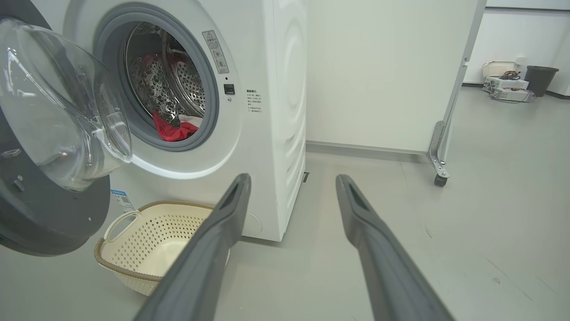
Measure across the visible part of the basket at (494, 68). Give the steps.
True span ≈ 30.6 cm
Edges: (483, 70), (515, 67)
Span in pixels = √((515 - 483)² + (70 - 67)²) = 32 px
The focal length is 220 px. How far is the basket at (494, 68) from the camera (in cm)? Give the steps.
Distance = focal length × true span / span in pixels = 220 × 30.6 / 32 = 210.4 cm
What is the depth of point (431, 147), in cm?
99.7
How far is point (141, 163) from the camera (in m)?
0.608
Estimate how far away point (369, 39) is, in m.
0.821
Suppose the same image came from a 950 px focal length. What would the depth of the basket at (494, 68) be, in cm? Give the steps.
Distance = focal length × true span / span in pixels = 950 × 30.6 / 32 = 908.4 cm
